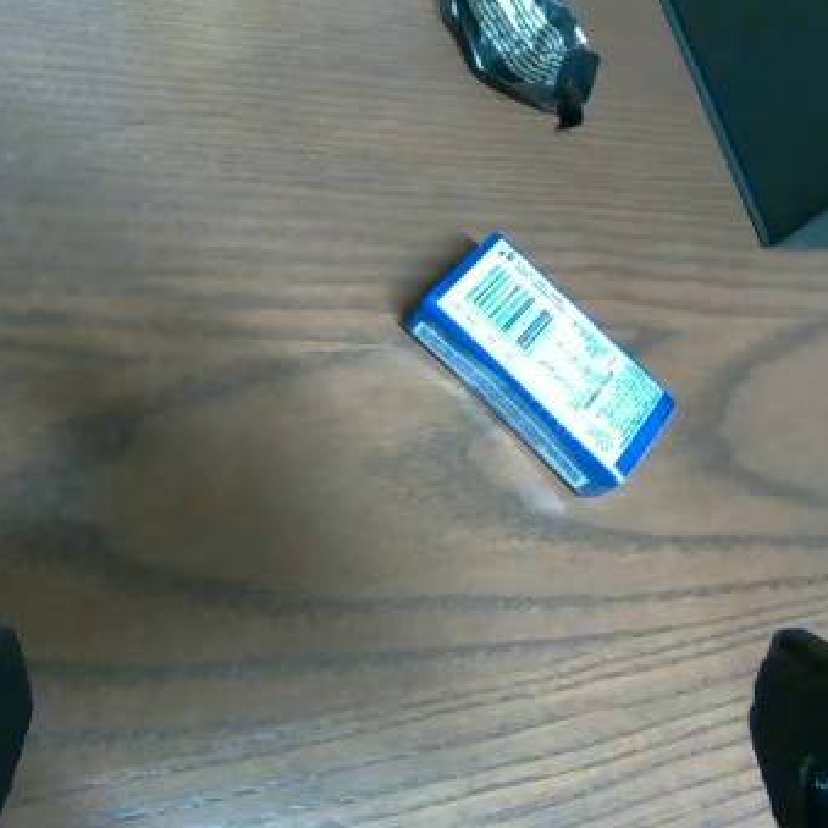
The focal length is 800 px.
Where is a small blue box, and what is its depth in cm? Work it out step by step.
Location: (501, 326)
Edges: (449, 276), (639, 459)
Apparent size = √((639 - 449)² + (459 - 276)²) = 264 px
True size ≈ 7.5 cm
Depth = focal length · true size / apparent size = 800 · 7.5 / 264 = 22.7 cm
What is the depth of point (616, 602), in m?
0.231
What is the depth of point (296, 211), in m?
0.245
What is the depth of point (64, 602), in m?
0.184
